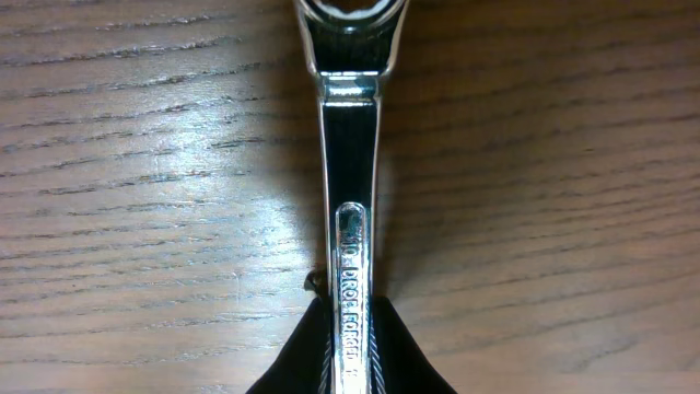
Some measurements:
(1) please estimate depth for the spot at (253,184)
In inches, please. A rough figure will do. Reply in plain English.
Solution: From where the picture was taken, the spot at (253,184) is about 3 inches away.
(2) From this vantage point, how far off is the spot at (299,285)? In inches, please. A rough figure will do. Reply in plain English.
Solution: The z-distance from the camera to the spot at (299,285) is 4 inches.
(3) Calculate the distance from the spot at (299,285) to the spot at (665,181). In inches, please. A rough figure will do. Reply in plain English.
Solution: As the crow flies, the spot at (299,285) to the spot at (665,181) is 3 inches.
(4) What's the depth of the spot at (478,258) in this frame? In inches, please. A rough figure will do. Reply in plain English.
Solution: The z-distance from the camera to the spot at (478,258) is 4 inches.
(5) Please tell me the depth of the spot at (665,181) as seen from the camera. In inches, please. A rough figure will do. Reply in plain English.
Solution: The depth of the spot at (665,181) is 3 inches.
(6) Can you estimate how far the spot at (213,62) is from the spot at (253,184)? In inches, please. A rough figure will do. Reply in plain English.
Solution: The spot at (213,62) lies at a distance from the spot at (253,184) of about 1 inch.
